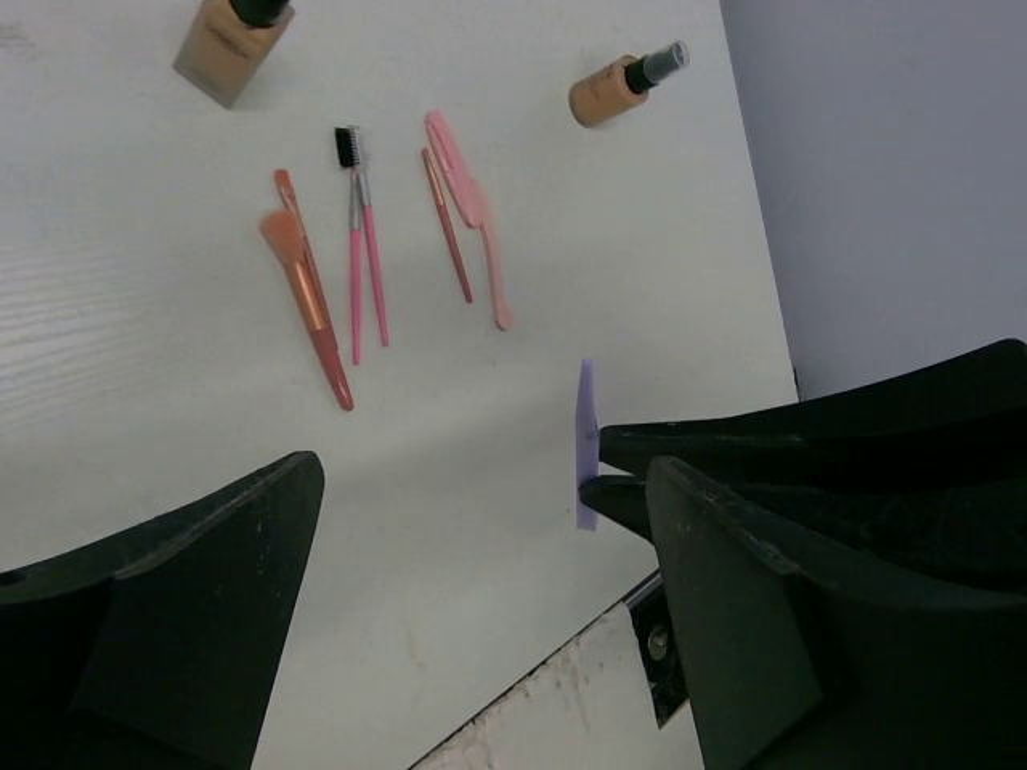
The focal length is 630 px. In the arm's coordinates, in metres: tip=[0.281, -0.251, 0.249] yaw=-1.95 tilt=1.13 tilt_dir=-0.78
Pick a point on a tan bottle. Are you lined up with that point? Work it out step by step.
Tan bottle: pixel (233, 32)
Spot straight below the gripper: (217, 458)
Gap right in the image ≈ -0.022 m (measured in the arm's xy plane; from this camera angle, the point appears right of the landing spot)
Gap up in the image ≈ 0.187 m
Image right, in the arm's axes = (cos(yaw), sin(yaw)) = (cos(-1.95), sin(-1.95)) = (-0.370, -0.929)
Image up, in the arm's axes = (-sin(yaw), cos(yaw)) = (0.929, -0.370)
Move = gap right × image right + gap up × image up = -0.022 × (-0.370, -0.929) + 0.187 × (0.929, -0.370) = (0.182, -0.049) m
New position = tip + move = (0.281, -0.251) + (0.182, -0.049) = (0.463, -0.300) m
Length of the move = √(0.182² + (-0.049)²) = 0.188 m
Lined up (within 0.02 m)? 0.188 ≥ 0.02, so no
